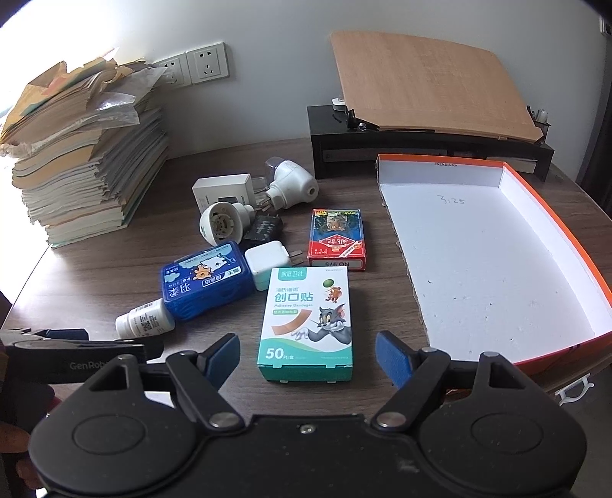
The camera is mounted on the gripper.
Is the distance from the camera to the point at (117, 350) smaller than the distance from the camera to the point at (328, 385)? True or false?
true

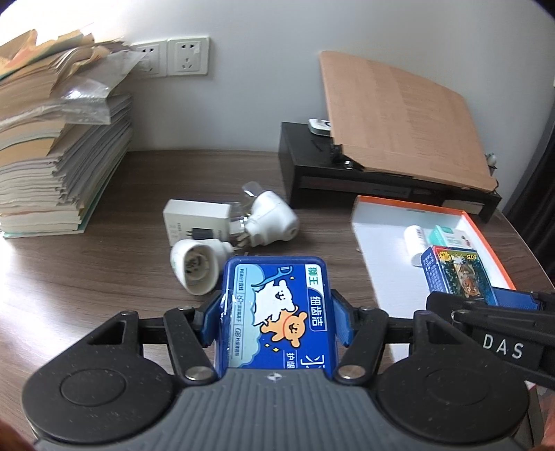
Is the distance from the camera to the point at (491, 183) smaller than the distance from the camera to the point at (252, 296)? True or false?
false

